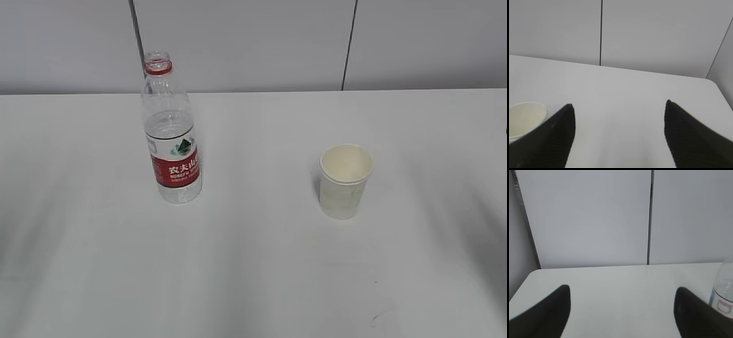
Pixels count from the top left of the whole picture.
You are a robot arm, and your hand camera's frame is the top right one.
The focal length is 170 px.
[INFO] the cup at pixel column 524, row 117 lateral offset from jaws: 6.7 in left
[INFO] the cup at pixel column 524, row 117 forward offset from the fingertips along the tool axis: 6.3 in
